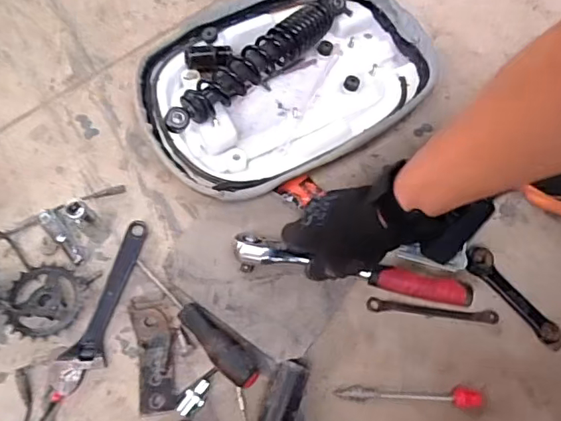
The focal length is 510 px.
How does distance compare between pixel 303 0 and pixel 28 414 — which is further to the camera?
pixel 303 0

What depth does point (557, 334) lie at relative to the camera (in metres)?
0.558

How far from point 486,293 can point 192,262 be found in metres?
0.327

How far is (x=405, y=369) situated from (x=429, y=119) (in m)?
0.316

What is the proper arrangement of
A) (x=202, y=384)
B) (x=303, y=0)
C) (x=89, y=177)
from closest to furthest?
(x=202, y=384)
(x=89, y=177)
(x=303, y=0)

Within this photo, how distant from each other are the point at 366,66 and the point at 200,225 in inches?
12.17

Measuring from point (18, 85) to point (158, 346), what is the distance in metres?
0.409

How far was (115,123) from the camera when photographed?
25.80 inches

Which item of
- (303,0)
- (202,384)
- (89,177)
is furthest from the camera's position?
(303,0)

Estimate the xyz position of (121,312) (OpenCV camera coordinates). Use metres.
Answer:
(-0.177, 0.114, 0.562)

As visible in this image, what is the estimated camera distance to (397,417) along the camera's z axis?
0.530 meters

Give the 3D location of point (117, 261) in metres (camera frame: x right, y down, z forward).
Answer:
(-0.185, 0.058, 0.573)

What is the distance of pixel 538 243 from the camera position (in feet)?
1.947

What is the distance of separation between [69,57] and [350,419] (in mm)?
585

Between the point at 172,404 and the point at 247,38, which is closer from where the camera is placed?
the point at 172,404

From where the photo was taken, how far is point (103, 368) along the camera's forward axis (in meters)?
0.537

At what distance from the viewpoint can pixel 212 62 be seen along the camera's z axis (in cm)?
65.7

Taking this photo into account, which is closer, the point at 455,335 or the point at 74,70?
the point at 455,335

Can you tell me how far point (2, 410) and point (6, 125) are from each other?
1.158ft

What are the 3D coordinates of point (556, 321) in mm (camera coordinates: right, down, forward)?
(303, 123, 573)

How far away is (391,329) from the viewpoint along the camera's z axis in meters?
0.565

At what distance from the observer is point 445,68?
69.2cm

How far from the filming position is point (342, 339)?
562 mm
